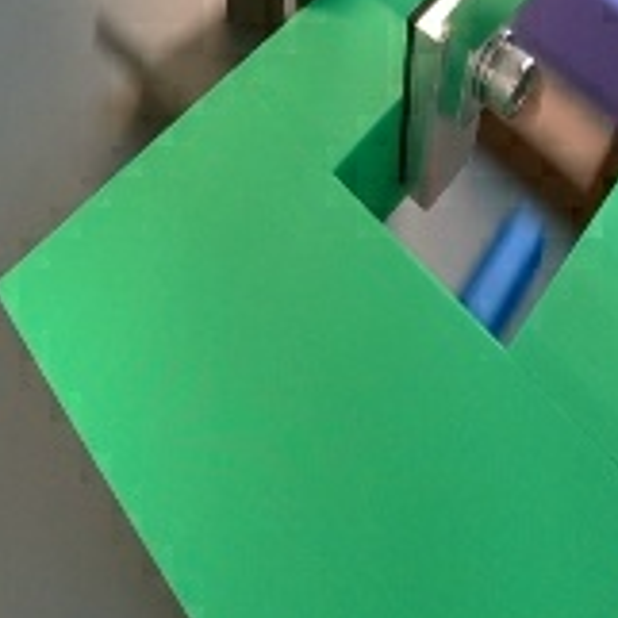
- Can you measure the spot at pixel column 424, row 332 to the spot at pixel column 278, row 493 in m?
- Roughly 0.033 m.
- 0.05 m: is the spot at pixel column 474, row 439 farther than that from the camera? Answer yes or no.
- Yes.
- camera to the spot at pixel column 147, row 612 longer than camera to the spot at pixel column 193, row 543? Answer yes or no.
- Yes.
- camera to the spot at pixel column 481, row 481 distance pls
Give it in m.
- Roughly 0.098 m.
